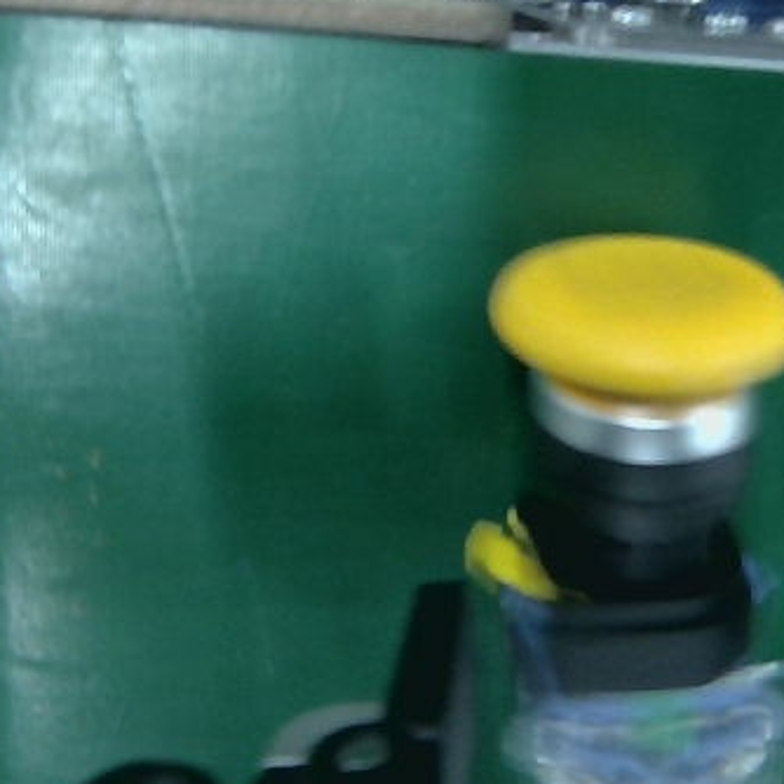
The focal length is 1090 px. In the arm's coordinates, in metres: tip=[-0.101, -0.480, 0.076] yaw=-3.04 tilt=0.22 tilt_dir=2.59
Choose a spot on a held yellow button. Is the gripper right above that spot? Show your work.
Held yellow button: pixel (646, 320)
Spot straight below the gripper: (628, 641)
Error right in the picture ≈ -0.002 m
Error up in the picture ≈ 0.055 m
Picture right, in the arm's axes = (cos(yaw), sin(yaw)) = (cos(-3.04), sin(-3.04)) = (-0.995, -0.101)
Picture up, in the arm's axes = (-sin(yaw), cos(yaw)) = (0.101, -0.995)
Move = error right * picture right + error up * picture up = -0.002 * (-0.995, -0.101) + 0.055 * (0.101, -0.995) = (0.008, -0.055) m
New position = tip + move = (-0.101, -0.480) + (0.008, -0.055) = (-0.093, -0.535) m
Length of the move = sqrt(0.008^2 + (-0.055)^2) = 0.056 m
Lined up (within 0.02 m)? 0.056 >= 0.02, so no
